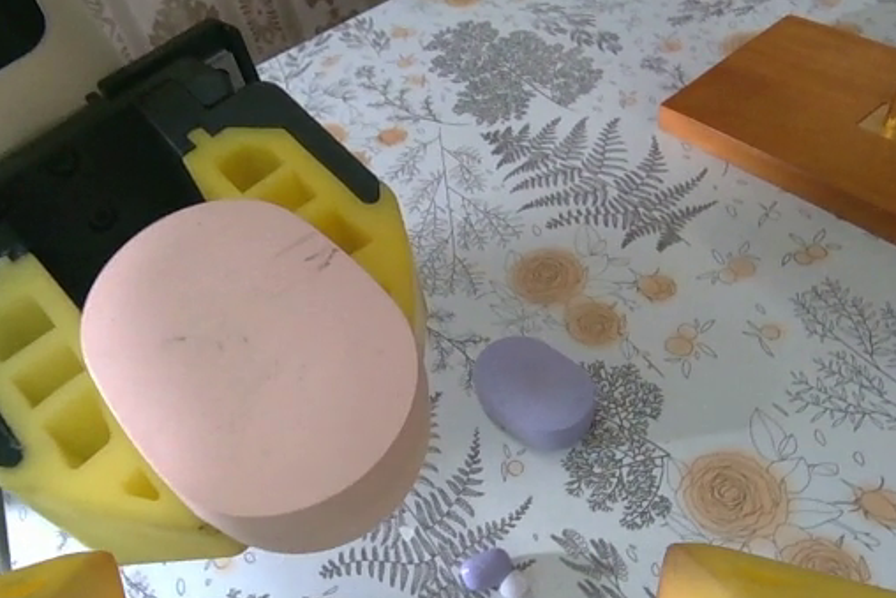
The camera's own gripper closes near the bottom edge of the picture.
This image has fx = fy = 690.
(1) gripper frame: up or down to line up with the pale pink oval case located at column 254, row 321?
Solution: up
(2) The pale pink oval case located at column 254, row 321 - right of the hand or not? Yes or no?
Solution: no
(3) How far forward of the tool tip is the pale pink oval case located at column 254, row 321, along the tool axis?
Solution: roughly 19 millimeters
